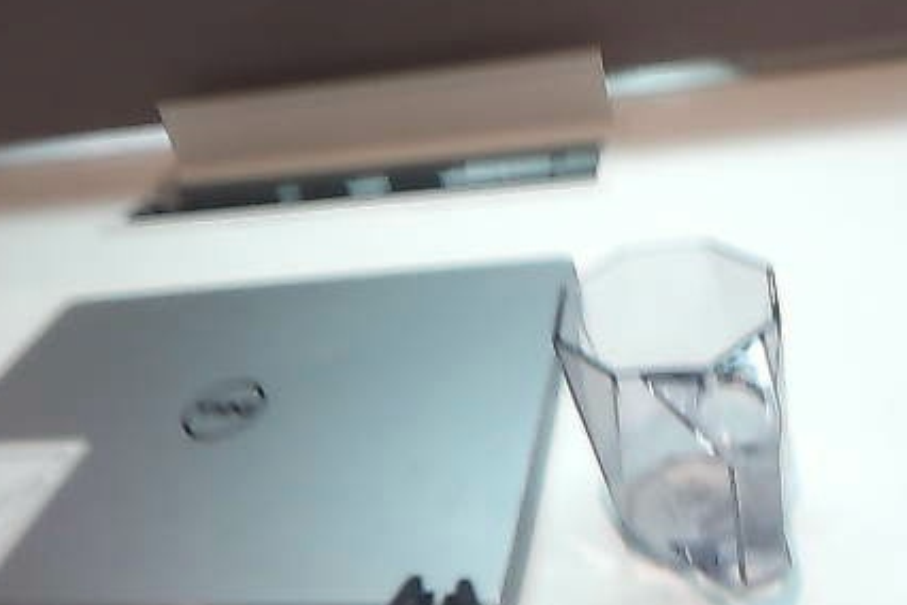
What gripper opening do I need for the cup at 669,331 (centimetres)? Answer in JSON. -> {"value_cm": 6.9}
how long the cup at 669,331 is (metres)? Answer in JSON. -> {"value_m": 0.119}
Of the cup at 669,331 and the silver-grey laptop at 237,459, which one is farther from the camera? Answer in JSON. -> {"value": "silver-grey laptop"}
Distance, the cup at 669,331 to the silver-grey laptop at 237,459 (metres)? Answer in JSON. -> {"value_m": 0.207}
